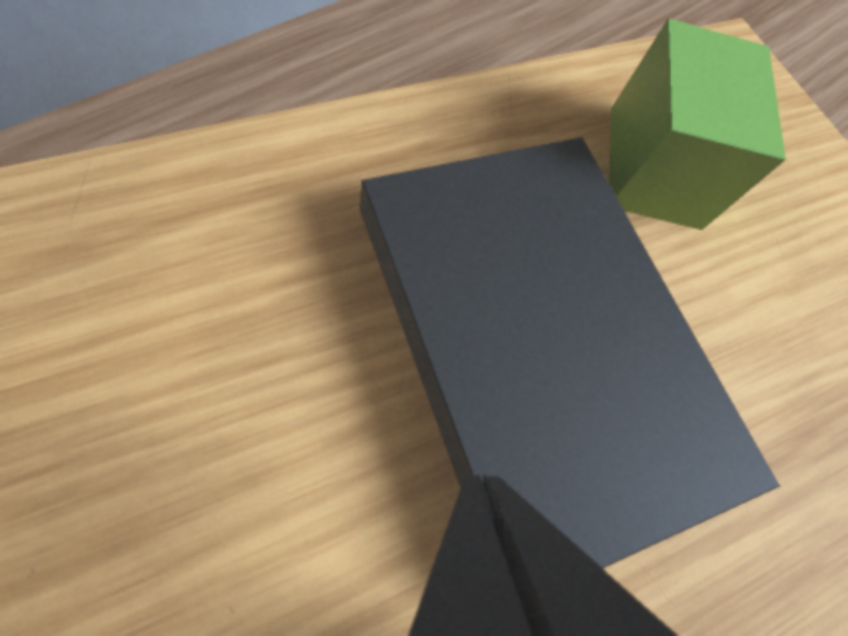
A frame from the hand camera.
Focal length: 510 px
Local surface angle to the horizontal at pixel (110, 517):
0 degrees
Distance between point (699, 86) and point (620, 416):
0.158 meters
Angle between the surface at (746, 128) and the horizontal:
0 degrees
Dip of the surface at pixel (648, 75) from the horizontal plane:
90 degrees
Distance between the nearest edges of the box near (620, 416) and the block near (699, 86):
0.013 meters
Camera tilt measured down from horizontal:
66 degrees
